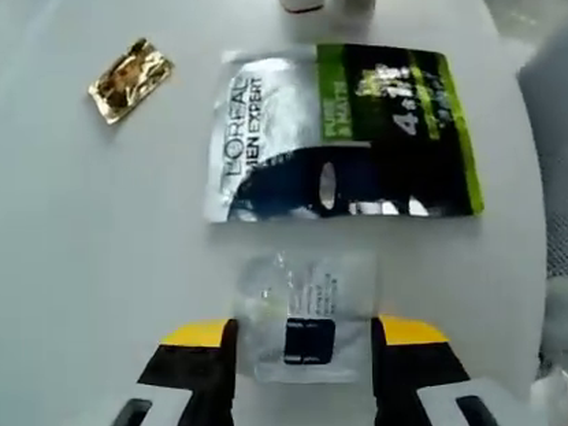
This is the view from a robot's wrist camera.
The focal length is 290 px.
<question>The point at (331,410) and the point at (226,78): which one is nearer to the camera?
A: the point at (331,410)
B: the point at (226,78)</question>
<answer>A</answer>
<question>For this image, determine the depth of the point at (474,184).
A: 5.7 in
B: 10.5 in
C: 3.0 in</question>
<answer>A</answer>
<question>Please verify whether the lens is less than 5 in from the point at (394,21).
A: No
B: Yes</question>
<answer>A</answer>
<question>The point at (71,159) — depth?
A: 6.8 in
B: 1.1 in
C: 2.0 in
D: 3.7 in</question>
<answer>A</answer>
